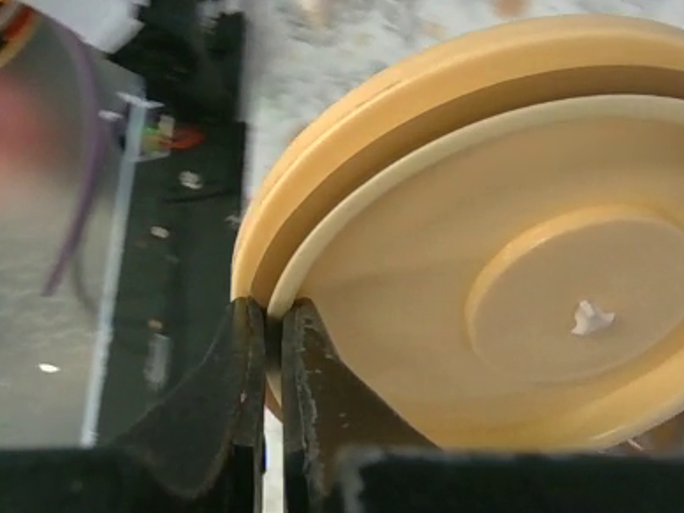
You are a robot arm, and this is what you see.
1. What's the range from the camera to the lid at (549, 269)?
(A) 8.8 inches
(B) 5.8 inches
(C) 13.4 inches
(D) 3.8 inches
B
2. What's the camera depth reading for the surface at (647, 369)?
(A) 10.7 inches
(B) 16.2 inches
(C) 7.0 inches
C
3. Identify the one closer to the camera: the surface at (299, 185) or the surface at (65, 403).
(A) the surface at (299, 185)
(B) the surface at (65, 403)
A
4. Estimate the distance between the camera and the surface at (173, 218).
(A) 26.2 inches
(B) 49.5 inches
A
